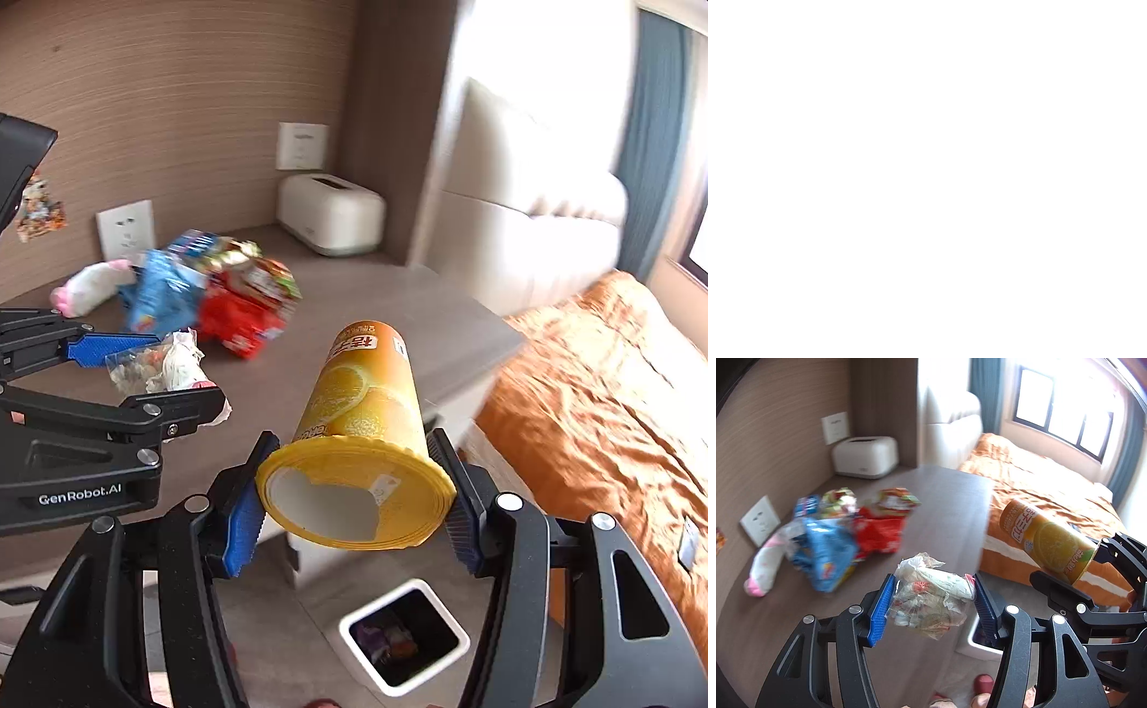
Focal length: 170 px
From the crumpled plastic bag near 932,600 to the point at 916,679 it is 113 mm.
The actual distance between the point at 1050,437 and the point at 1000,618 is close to 2593 mm.
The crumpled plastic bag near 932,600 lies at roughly 99 mm from the camera.
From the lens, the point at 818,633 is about 57 mm away.
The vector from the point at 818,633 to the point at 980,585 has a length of 99 mm.
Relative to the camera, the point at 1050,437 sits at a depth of 1532 mm.
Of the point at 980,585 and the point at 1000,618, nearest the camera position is the point at 1000,618.
